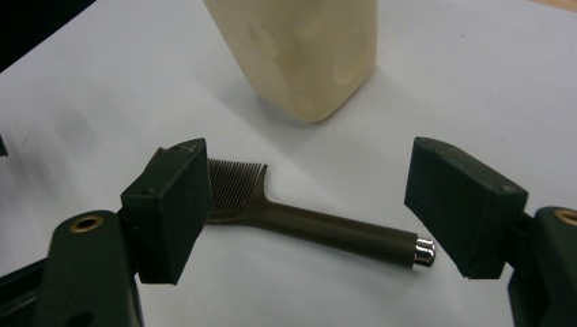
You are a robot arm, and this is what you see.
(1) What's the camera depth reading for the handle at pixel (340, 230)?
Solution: about 6.6 inches
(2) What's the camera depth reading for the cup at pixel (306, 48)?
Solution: about 6.2 inches
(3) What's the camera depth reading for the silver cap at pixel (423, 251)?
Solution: about 6.0 inches
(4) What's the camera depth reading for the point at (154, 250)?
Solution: about 2.8 inches
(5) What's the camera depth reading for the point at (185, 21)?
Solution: about 13.0 inches
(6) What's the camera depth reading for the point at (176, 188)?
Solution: about 3.0 inches
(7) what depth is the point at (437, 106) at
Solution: about 8.1 inches
